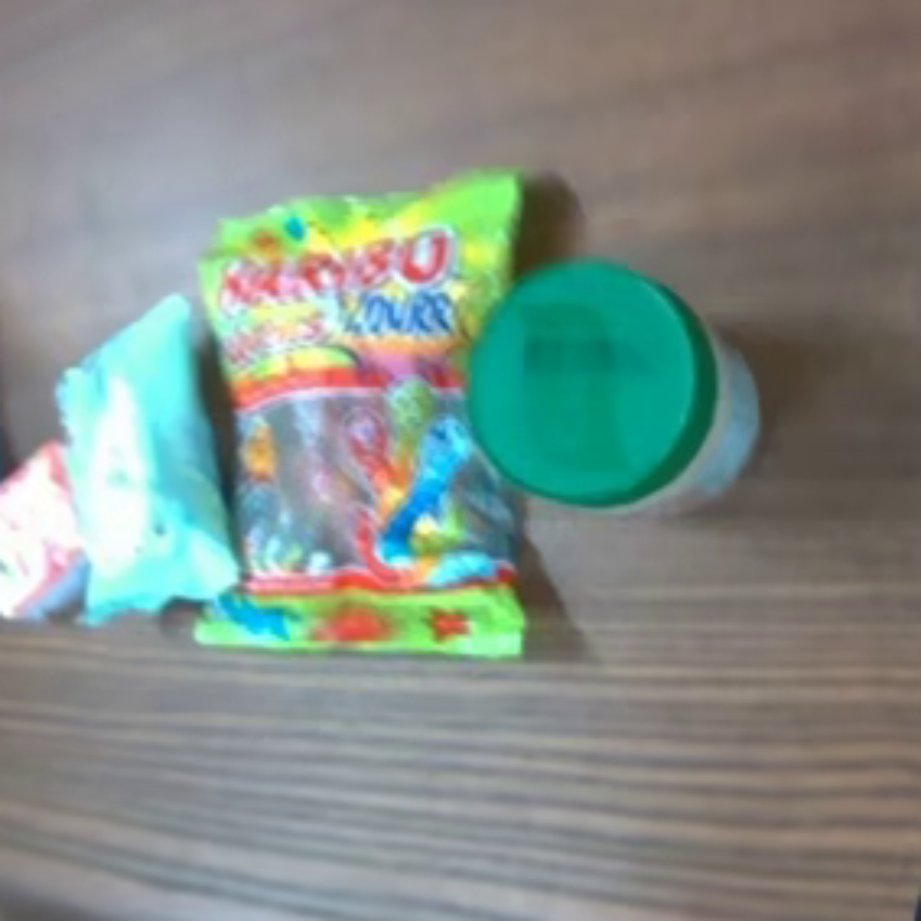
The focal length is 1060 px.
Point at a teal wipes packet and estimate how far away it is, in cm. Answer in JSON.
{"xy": [141, 453], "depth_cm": 42.0}
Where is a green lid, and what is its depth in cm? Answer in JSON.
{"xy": [590, 359], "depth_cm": 28.1}
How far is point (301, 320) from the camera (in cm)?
37.9
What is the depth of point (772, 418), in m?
0.338
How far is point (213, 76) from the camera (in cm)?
46.3
